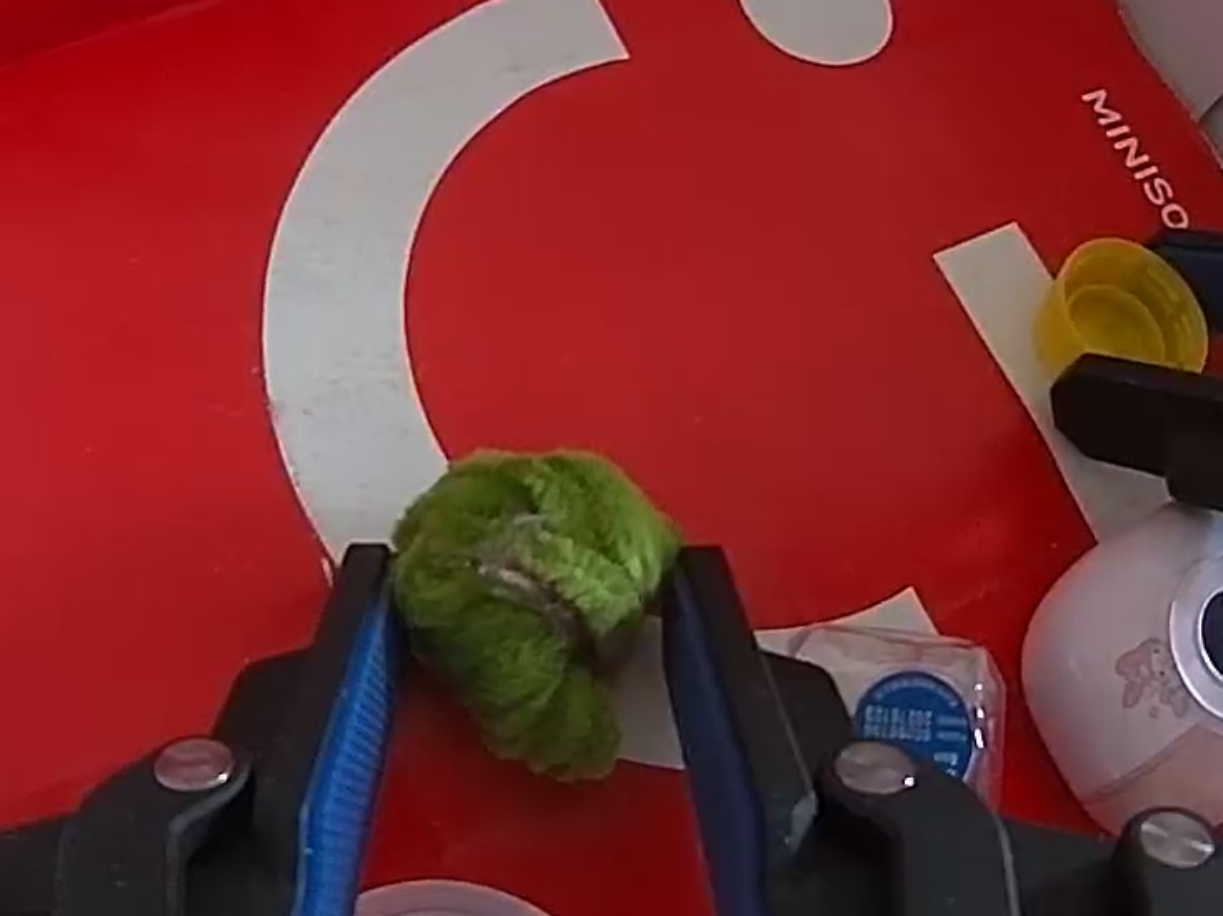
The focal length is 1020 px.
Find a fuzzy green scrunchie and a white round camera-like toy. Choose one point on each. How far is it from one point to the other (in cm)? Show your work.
Fuzzy green scrunchie: pixel (537, 608), depth ≈ 10.7 cm
White round camera-like toy: pixel (1187, 680), depth ≈ 10.8 cm
Gap in the image plane ≈ 8.7 cm
Depth gap = 10.8 − 10.7 = 0.1 cm
Total distance = √(gap in the image plane² + depth gap²) = √(8.7² + 0.1²) = 8.7 cm
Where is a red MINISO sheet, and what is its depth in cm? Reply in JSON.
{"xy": [137, 330], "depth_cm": 13.9}
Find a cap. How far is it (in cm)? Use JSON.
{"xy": [1120, 308], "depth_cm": 15.3}
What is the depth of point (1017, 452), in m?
0.150
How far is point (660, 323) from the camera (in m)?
0.152
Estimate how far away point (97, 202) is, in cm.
14.6
